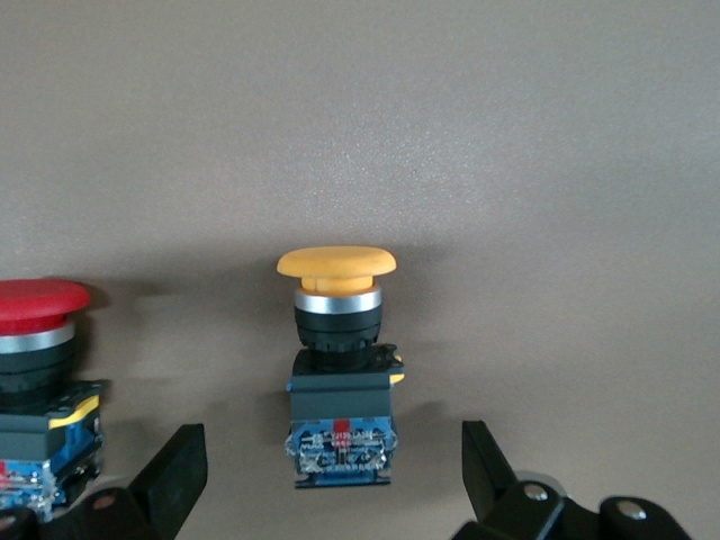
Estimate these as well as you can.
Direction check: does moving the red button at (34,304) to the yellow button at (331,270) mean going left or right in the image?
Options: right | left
right
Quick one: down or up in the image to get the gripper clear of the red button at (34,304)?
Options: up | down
down
